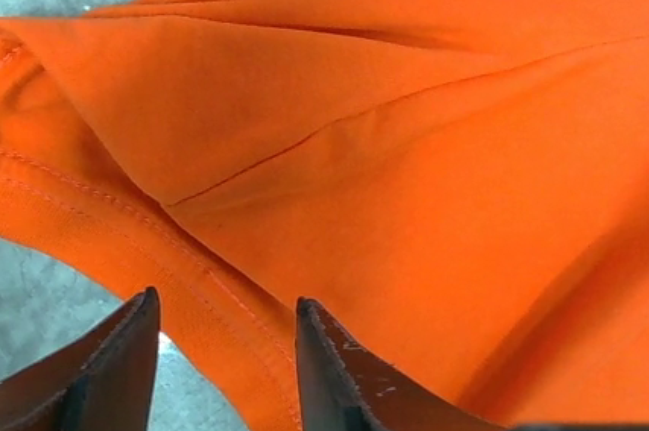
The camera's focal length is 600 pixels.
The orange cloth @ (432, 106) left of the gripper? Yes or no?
no
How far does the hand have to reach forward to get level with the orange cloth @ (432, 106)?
It's 0.061 meters.
